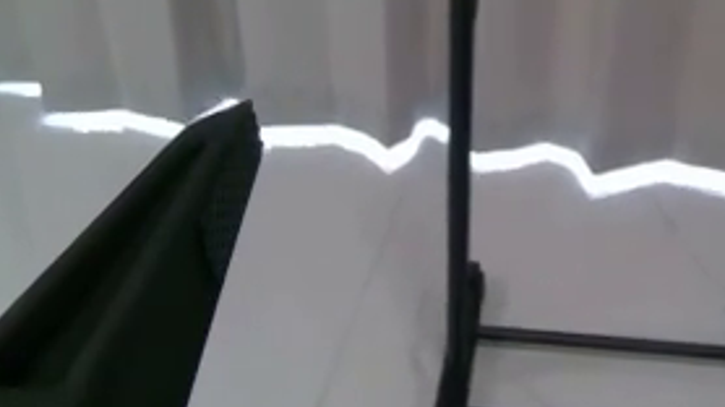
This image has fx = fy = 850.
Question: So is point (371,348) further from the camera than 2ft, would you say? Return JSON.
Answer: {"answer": true}

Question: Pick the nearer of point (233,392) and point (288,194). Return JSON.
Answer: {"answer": "point (233,392)"}

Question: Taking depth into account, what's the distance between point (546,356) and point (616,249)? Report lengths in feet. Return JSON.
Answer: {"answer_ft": 0.8}

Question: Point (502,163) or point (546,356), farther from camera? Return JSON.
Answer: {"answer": "point (502,163)"}

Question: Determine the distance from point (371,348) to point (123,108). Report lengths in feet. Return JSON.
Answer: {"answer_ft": 2.3}

